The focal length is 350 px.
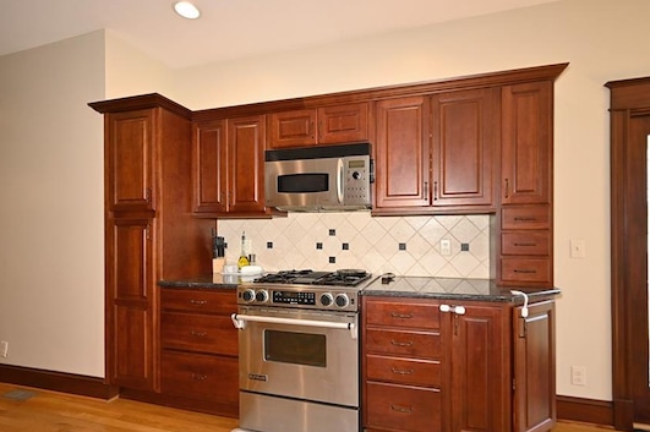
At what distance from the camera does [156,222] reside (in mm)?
2858

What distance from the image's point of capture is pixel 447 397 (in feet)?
6.67

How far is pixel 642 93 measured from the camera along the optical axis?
226 centimetres

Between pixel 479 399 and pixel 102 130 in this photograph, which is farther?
pixel 102 130

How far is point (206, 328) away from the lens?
2.65 metres

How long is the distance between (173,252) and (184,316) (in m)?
0.56

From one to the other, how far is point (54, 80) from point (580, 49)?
4262 millimetres

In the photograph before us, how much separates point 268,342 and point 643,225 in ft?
8.85

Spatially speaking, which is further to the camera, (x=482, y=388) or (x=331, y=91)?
(x=331, y=91)

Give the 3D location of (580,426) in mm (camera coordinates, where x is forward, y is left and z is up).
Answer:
(2269, -1769, -1455)

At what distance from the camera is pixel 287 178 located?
2869 millimetres

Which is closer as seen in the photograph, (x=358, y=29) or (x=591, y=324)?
(x=591, y=324)

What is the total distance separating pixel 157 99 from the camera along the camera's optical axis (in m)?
2.85

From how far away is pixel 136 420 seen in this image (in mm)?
2610

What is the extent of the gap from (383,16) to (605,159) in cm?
193

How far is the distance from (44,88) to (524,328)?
4.29 metres

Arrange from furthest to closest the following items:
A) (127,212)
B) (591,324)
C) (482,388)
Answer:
(127,212)
(591,324)
(482,388)

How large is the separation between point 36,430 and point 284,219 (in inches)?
91.4

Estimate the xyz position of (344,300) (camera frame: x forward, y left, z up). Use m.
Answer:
(2.21, -0.13, -0.54)

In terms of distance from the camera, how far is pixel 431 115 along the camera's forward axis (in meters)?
2.55

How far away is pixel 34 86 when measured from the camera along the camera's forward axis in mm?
3384

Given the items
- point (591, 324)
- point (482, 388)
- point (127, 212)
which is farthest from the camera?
point (127, 212)

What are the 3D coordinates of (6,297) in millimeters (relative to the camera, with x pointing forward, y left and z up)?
(3417, 2939, -769)
